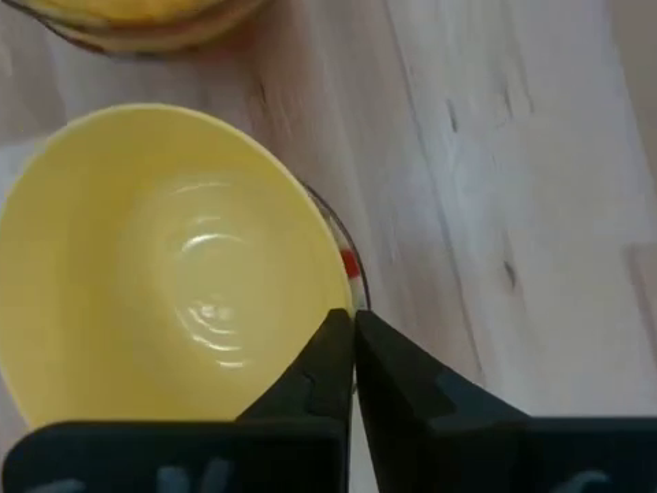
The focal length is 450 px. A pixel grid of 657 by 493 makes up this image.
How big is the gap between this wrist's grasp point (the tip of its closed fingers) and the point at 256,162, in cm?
5.8

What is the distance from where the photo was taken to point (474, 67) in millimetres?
211

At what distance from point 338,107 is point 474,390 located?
0.169m

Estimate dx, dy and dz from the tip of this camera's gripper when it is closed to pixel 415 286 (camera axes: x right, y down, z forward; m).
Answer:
(0.034, -0.001, 0.099)

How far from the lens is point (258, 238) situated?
0.530 ft

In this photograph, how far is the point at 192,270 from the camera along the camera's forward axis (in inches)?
6.61

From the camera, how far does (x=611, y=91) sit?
210 mm

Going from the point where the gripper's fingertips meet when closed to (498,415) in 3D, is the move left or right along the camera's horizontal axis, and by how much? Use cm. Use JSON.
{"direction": "right", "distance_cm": 1.6}

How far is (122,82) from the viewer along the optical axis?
212 mm

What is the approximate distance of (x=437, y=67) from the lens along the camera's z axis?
21.1cm

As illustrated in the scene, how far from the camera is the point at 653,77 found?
0.210 m

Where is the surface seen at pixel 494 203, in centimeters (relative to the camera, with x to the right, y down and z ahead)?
(7.7, -2.0, 20.9)

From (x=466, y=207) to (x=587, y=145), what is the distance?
63 mm

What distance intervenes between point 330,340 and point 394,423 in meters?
0.020

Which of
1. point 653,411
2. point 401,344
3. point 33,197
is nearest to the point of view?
point 401,344

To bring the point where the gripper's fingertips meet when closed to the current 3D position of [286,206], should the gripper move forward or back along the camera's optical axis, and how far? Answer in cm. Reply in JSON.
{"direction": "forward", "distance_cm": 4.1}

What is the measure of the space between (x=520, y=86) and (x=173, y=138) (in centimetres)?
16.2

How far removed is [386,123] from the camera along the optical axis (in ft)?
0.691

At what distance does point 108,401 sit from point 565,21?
0.254 meters

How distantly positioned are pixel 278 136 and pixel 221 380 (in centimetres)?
11.3

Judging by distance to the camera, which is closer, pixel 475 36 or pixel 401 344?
pixel 401 344

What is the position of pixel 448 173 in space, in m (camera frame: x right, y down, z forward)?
(0.056, -0.034, 0.210)

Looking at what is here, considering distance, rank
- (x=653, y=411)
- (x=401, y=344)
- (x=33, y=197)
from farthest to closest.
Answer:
(x=653, y=411), (x=33, y=197), (x=401, y=344)

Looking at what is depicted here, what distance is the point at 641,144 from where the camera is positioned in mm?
209

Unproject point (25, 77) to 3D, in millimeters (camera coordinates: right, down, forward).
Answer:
(-150, -83, 213)

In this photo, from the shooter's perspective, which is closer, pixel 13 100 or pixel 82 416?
pixel 82 416

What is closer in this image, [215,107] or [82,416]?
[82,416]
